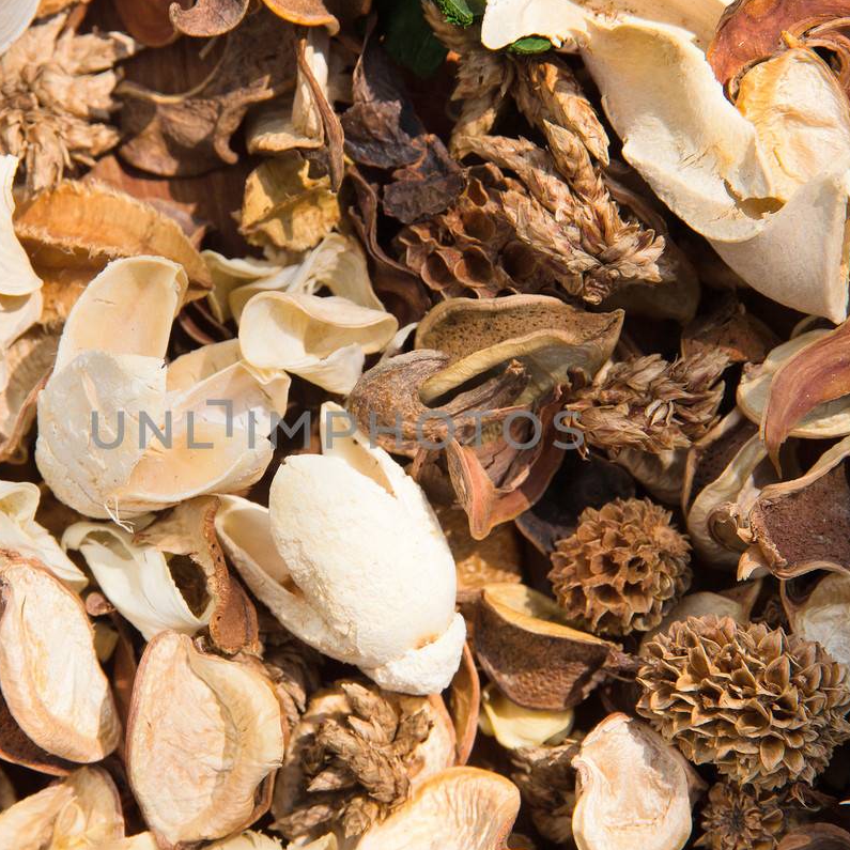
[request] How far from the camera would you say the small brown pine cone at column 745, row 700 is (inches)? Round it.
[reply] 9 in
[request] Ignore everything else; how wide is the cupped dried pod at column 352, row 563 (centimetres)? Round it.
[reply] 3 cm
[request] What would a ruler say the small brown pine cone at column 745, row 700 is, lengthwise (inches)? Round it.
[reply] 1 in
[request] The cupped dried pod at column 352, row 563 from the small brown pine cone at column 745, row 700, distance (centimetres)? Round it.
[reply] 6 cm
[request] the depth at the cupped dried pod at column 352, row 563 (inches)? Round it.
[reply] 10 in
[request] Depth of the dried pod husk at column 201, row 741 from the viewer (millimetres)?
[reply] 257 mm
